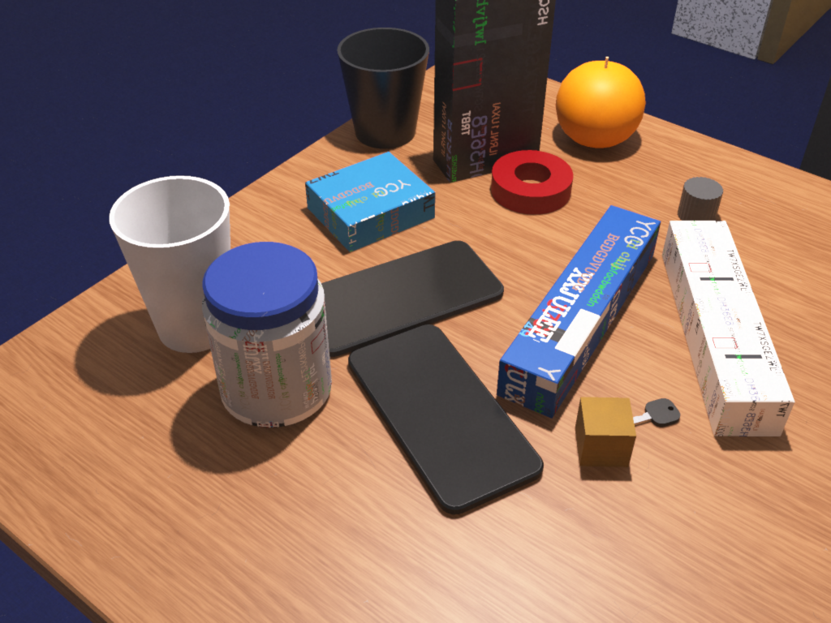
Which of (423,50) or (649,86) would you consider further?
(649,86)

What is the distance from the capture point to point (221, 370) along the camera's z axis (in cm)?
61.0

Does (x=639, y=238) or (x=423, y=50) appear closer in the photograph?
(x=639, y=238)

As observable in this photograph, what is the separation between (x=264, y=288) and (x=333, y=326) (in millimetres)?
125

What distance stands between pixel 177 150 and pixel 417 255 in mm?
1752

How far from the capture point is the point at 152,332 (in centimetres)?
70.5

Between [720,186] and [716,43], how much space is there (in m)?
2.159

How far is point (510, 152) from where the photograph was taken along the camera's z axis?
0.847 meters

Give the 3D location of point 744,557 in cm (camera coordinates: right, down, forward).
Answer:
(19.8, 14.8, 56.5)

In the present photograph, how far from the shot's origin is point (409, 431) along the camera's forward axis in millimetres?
626

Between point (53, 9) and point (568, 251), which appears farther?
point (53, 9)

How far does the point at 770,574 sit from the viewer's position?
557mm

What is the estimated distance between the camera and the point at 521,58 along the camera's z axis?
2.581ft

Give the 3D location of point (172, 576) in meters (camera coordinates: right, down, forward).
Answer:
(-0.144, 0.157, 0.556)

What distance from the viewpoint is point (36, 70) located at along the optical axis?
2.657 m

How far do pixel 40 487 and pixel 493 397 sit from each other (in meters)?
0.302

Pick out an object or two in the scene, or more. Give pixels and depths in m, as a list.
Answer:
- cap [699,199]: 0.781 m

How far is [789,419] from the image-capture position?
0.644 metres
